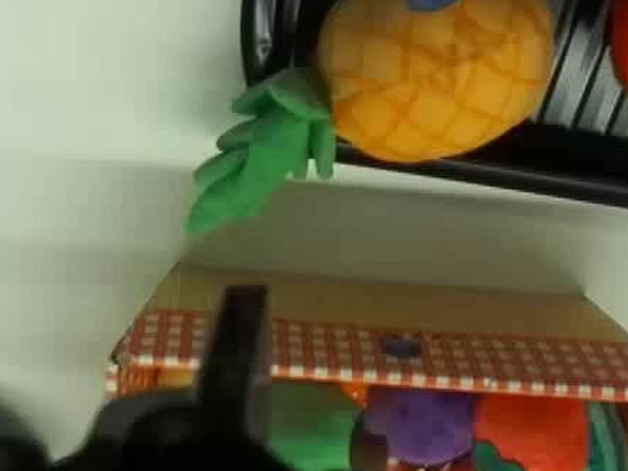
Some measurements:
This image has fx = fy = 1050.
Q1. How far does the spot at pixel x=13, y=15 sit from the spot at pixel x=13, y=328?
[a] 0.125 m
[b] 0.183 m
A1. b

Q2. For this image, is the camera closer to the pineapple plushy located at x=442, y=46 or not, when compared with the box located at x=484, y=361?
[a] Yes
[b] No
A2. a

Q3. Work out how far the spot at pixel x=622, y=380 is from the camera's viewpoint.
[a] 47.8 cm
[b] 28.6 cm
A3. a

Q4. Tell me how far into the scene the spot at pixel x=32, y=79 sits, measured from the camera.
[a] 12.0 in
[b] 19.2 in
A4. b

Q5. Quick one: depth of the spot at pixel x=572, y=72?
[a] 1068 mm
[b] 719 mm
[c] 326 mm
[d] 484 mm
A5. d

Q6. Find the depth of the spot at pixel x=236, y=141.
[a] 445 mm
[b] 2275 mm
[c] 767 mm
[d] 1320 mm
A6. a

